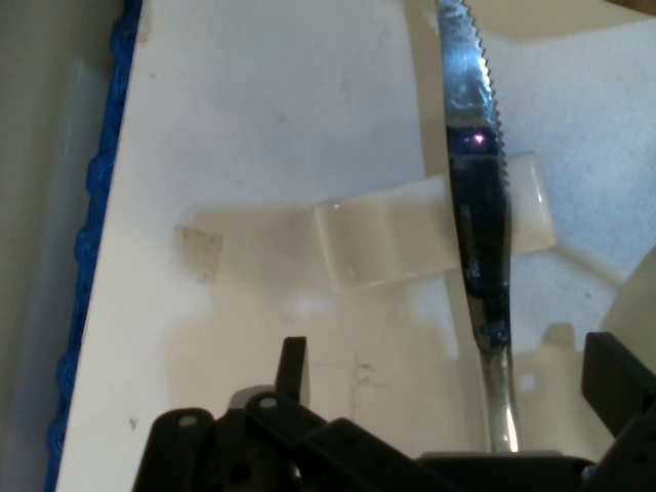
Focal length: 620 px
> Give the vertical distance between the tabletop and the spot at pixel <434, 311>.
Its height is 0.0 centimeters.
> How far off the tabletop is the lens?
It's 21.8 centimeters up.
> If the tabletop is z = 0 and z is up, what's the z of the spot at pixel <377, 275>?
Its height is 1.7 centimeters.
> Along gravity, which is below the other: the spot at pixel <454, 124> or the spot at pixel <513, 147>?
The spot at pixel <513, 147> is lower.
